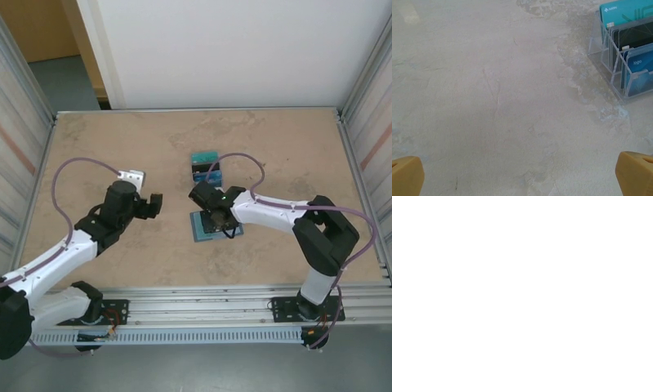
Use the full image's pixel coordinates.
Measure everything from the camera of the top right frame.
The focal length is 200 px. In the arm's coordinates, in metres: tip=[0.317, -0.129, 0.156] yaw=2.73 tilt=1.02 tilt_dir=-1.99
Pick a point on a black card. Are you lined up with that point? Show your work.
Black card: at (643, 29)
Going straight down, the gripper lands at: (516, 191)
Offset right in the picture ≈ 0.165 m
Offset up in the picture ≈ 0.183 m
Picture right, in the arm's axes = (cos(yaw), sin(yaw)) = (cos(2.73), sin(2.73)) = (-0.916, 0.400)
Picture up, in the arm's axes = (-sin(yaw), cos(yaw)) = (-0.400, -0.916)
Move = offset right * picture right + offset up * picture up = 0.165 * (-0.916, 0.400) + 0.183 * (-0.400, -0.916) = (-0.224, -0.102) m
Goal = tip + move = (0.317, -0.129) + (-0.224, -0.102) = (0.093, -0.231) m
Distance to move = sqrt((-0.224)^2 + (-0.102)^2) = 0.246 m
Lined up (within 0.02 m)? 0.246 >= 0.02, so no
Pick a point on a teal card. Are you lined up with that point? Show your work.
Teal card: at (630, 9)
Going straight down, the gripper lands at: (516, 191)
Offset right in the picture ≈ 0.157 m
Offset up in the picture ≈ 0.218 m
Picture right, in the arm's axes = (cos(yaw), sin(yaw)) = (cos(2.73), sin(2.73)) = (-0.916, 0.400)
Picture up, in the arm's axes = (-sin(yaw), cos(yaw)) = (-0.400, -0.916)
Move = offset right * picture right + offset up * picture up = 0.157 * (-0.916, 0.400) + 0.218 * (-0.400, -0.916) = (-0.231, -0.137) m
Goal = tip + move = (0.317, -0.129) + (-0.231, -0.137) = (0.086, -0.266) m
Distance to move = sqrt((-0.231)^2 + (-0.137)^2) = 0.269 m
Lined up (within 0.02 m)? 0.269 >= 0.02, so no
